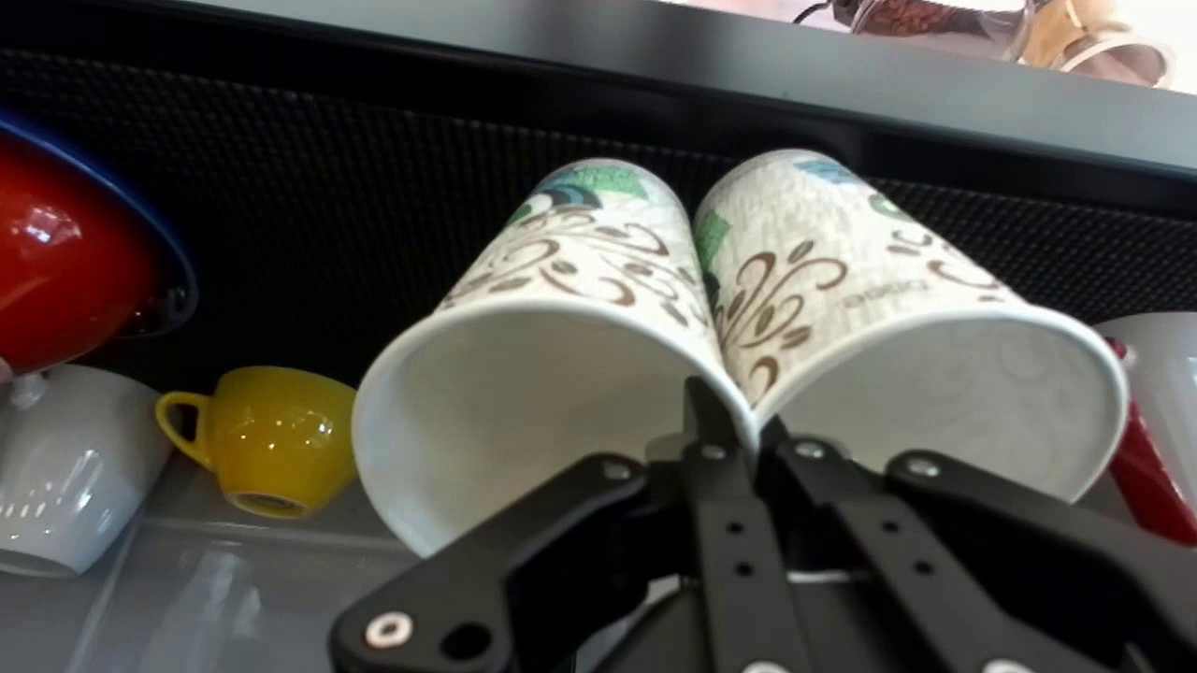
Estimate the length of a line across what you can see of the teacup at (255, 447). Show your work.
Real size ≈ 8.6 cm
Opposite edges: (254, 366), (257, 515)
Apparent size = √((257 − 254)² + (515 − 366)²) = 149 px
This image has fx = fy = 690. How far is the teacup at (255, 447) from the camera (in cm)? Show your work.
Depth = focal length × real size ÷ apparent size = 690 × 8.6 ÷ 149 = 39.8 cm
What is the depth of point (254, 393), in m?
0.369
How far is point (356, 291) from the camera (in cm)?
30.6
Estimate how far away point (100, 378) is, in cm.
38.6
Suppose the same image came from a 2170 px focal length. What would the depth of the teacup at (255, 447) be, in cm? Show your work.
Depth = focal length × real size ÷ apparent size = 2170 × 8.6 ÷ 149 = 125.2 cm
